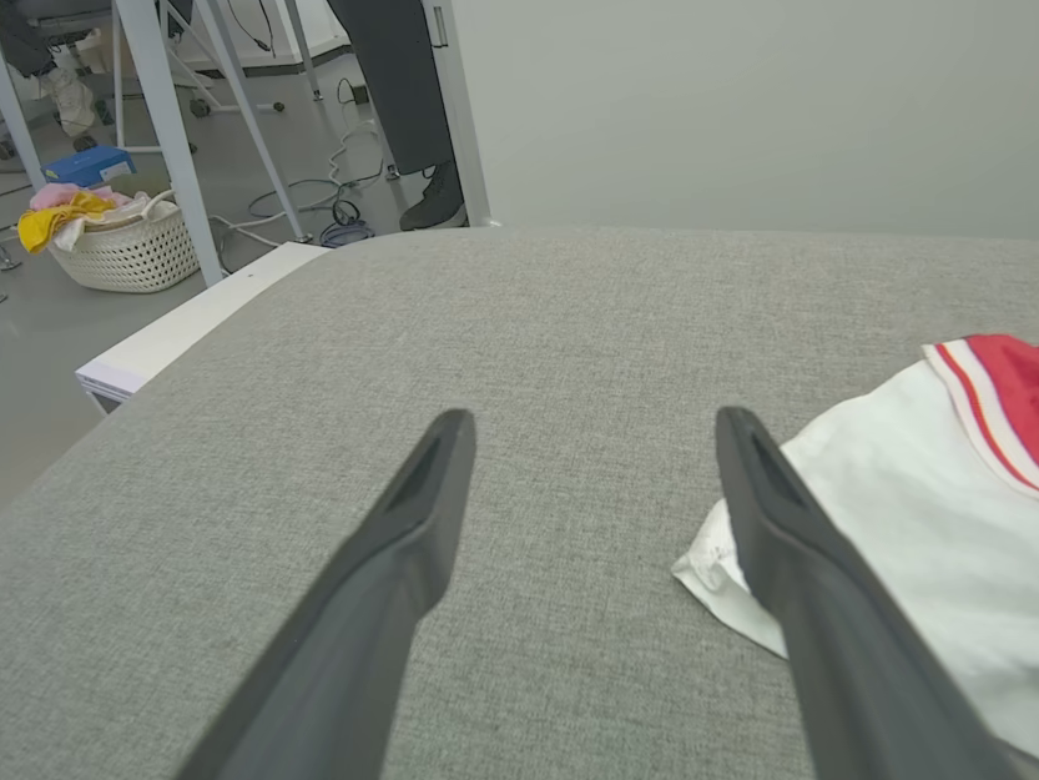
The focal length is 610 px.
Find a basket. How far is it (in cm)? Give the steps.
Position in the image: (129, 260)
Edge pixels: (114, 228), (135, 291)
Size in the image = √((135 - 114)² + (291 - 228)²) = 66 px
Actual size ≈ 12.0 cm
Depth = focal length × actual size / size in the image = 610 × 12.0 / 66 = 110.9 cm
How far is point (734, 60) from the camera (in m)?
0.521
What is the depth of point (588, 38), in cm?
54.4
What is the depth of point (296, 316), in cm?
34.6
